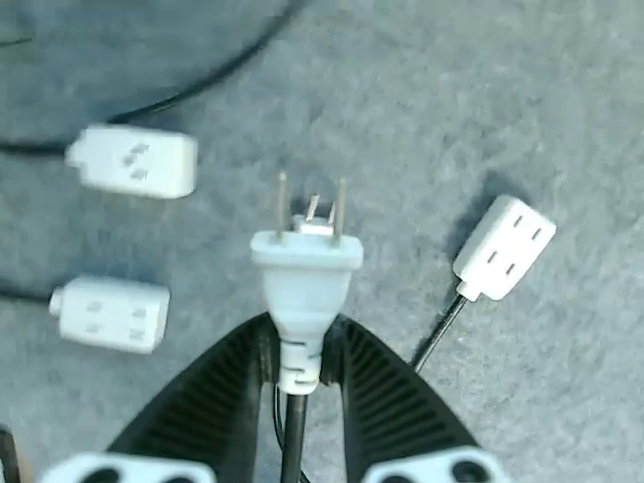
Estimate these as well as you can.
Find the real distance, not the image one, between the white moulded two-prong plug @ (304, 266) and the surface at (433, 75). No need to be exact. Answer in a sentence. Taking depth into account, the white moulded two-prong plug @ (304, 266) and the surface at (433, 75) are 6 inches apart.
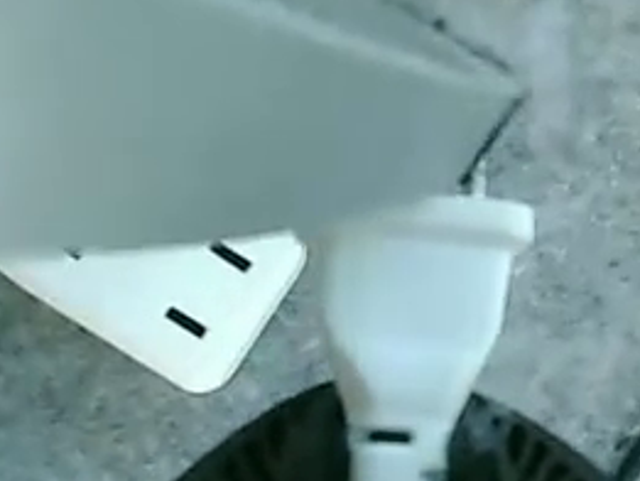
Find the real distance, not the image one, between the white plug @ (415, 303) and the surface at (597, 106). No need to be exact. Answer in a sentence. Taking depth into account, the white plug @ (415, 303) and the surface at (597, 106) are 4 inches apart.
